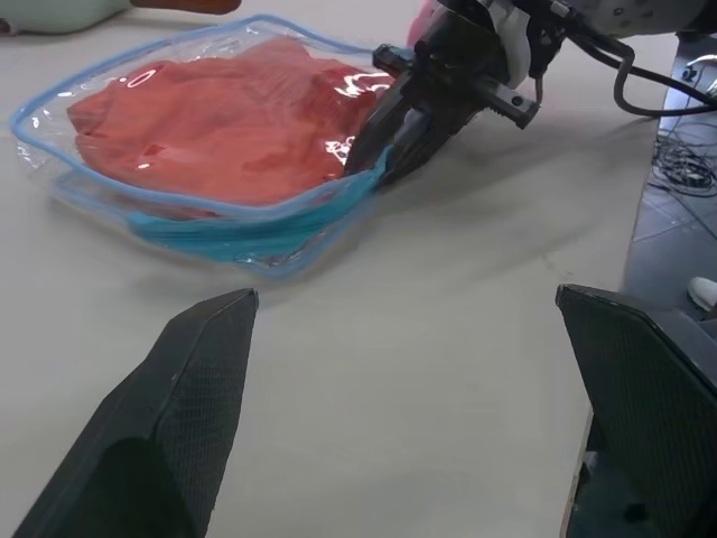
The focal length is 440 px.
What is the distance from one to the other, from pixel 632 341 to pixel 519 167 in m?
0.245

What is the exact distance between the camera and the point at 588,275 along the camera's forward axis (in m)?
0.234

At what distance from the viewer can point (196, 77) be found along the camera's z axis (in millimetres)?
273

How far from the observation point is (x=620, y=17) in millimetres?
255

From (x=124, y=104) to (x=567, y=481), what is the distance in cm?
28.7

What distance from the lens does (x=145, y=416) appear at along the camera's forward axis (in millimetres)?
57

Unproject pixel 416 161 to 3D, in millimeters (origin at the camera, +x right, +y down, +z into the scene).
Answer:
(35, -67, 270)

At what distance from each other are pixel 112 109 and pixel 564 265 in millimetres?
266

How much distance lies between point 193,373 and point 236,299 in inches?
0.98

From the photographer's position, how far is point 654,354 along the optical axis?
68 mm

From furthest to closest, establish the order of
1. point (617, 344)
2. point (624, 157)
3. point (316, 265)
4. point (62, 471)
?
point (624, 157), point (316, 265), point (617, 344), point (62, 471)

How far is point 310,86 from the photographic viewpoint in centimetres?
28.2

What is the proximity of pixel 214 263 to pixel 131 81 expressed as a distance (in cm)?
13.6

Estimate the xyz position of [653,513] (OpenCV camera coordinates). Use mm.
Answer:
(45, 37, 67)

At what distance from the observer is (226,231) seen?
0.660 ft

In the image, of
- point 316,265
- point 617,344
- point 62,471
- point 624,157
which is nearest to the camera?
point 62,471

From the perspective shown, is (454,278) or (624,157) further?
(624,157)

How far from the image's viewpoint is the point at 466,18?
227 millimetres

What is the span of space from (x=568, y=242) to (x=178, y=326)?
232 millimetres

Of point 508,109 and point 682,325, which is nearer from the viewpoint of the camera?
point 682,325

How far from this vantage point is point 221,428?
76 mm

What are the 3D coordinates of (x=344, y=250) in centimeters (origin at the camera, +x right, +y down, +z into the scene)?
(-0.7, -1.1, 23.1)

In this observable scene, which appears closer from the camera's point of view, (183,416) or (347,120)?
(183,416)
